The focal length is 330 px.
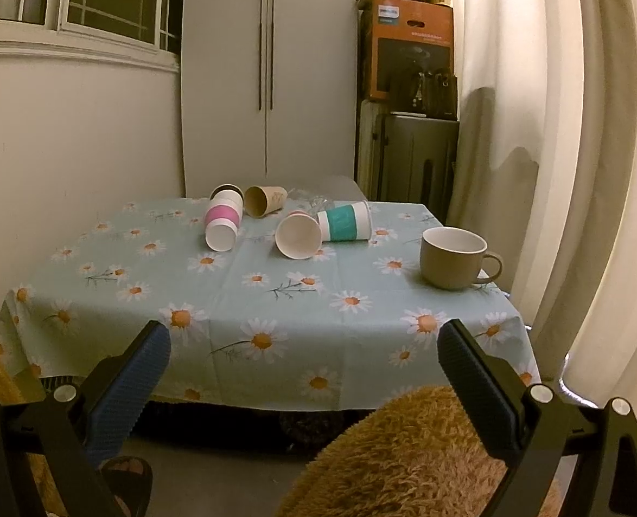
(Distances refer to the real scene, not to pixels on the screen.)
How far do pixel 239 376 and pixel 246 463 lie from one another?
1.089 ft

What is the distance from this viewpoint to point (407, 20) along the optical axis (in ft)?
4.04

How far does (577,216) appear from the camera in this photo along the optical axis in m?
0.66

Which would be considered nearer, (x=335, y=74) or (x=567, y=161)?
(x=567, y=161)

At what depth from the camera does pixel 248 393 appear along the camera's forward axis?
0.42 metres

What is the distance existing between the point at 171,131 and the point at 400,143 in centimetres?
125.1

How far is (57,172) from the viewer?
79.3 centimetres

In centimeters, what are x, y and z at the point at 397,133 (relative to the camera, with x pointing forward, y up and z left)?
(128.6, 51.2, -33.2)

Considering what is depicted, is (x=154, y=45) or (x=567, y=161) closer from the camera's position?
(x=567, y=161)

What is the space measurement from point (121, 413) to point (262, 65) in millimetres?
1880

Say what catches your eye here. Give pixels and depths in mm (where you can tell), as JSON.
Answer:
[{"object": "orange box", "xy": [411, 46], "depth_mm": 1296}, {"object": "beige mug", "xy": [455, 258], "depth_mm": 425}, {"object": "pink band", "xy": [223, 219]}, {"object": "brown paper cup", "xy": [265, 200], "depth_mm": 715}, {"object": "teal band", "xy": [343, 221]}, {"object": "dark-rimmed cup", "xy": [227, 190]}]

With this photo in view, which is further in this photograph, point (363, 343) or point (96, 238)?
point (96, 238)

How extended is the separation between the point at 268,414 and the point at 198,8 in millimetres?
1980

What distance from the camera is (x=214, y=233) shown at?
539 millimetres

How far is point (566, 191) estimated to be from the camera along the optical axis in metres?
0.72

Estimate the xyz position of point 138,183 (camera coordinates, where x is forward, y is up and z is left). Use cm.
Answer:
(136.6, 34.0, 83.8)

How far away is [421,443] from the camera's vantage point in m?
0.14

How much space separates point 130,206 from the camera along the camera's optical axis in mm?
770
